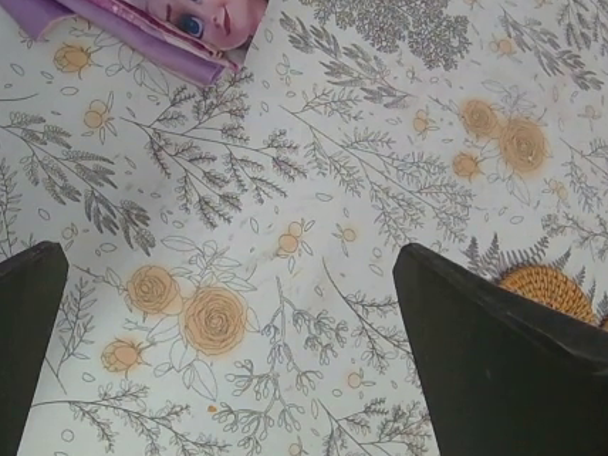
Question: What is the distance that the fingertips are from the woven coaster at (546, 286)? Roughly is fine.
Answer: Approx. 322 mm

